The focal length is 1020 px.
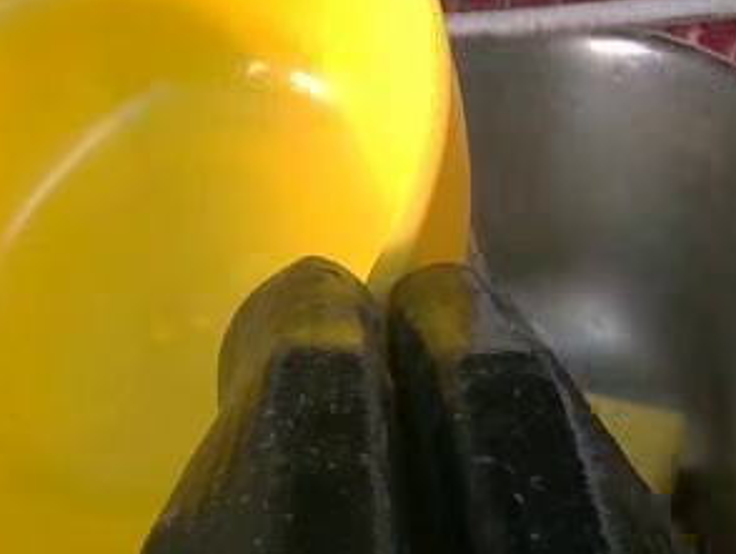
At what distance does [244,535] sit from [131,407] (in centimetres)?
11.6

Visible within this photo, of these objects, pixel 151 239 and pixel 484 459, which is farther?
pixel 151 239

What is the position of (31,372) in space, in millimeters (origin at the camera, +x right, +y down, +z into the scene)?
(-61, 17, 178)

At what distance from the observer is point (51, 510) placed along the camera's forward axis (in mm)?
160

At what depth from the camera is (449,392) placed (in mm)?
73

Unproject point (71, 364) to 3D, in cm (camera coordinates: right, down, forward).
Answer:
(-5.3, 1.6, 17.8)

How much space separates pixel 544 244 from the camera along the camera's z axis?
41.4 cm

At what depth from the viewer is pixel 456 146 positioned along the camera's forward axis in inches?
4.61

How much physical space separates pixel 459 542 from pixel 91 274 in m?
0.135

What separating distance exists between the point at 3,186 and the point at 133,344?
45mm

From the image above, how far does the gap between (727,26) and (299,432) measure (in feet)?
1.037

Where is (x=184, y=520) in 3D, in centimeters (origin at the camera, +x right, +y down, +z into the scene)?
(-1.2, 1.6, 6.5)

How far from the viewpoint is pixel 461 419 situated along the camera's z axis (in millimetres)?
70

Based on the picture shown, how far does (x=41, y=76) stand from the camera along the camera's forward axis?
0.623 ft

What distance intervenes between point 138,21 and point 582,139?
22.7cm

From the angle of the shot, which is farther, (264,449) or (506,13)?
(506,13)

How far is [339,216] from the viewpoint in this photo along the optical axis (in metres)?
0.173

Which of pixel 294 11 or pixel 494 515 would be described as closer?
pixel 494 515

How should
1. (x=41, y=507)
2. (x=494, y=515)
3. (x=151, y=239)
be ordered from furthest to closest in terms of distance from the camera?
(x=151, y=239)
(x=41, y=507)
(x=494, y=515)

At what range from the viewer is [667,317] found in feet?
1.259

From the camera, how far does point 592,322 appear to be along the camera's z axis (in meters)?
0.414

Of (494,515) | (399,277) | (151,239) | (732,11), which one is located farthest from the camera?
(732,11)
